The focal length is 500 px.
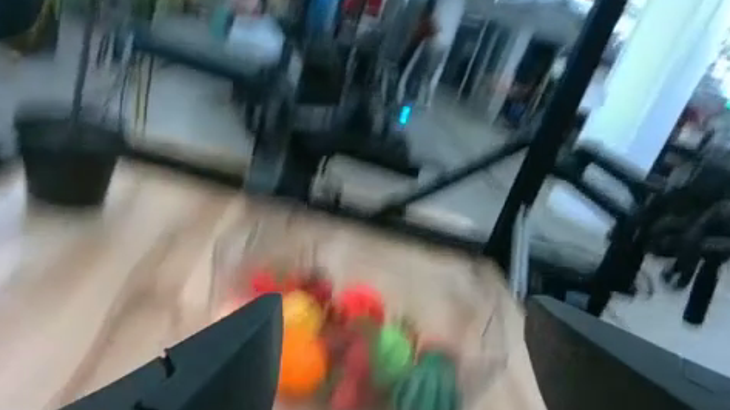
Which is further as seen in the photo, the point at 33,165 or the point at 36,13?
the point at 36,13

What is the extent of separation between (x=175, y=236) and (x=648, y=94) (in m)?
3.423

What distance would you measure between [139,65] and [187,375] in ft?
3.885

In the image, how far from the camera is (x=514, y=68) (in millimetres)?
4248

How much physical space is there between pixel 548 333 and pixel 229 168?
0.636 metres

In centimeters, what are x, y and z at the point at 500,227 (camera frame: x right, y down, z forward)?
(21.7, 3.6, 80.2)

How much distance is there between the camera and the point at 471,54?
4267 millimetres

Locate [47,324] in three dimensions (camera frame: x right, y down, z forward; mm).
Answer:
(-237, 89, 364)

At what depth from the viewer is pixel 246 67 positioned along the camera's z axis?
1069 mm

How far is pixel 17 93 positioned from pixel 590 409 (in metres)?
3.503

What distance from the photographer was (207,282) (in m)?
0.464

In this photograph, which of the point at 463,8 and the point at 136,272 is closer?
the point at 136,272

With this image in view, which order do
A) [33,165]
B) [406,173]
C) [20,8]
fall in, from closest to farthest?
[33,165] → [406,173] → [20,8]

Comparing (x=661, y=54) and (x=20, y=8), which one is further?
(x=20, y=8)

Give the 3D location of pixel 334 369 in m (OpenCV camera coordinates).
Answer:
(-0.025, 0.131, 0.392)

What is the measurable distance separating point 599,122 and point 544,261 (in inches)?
114.68

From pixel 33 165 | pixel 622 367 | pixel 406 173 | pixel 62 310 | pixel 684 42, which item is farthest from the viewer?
pixel 684 42

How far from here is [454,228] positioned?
0.756 meters

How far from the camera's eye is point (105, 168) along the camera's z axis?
1.742 feet

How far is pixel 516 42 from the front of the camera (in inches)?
164.59

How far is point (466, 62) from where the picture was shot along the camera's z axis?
429.5 centimetres

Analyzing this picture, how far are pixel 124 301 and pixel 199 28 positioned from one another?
1.016 m

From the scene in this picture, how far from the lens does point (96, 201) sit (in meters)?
0.524
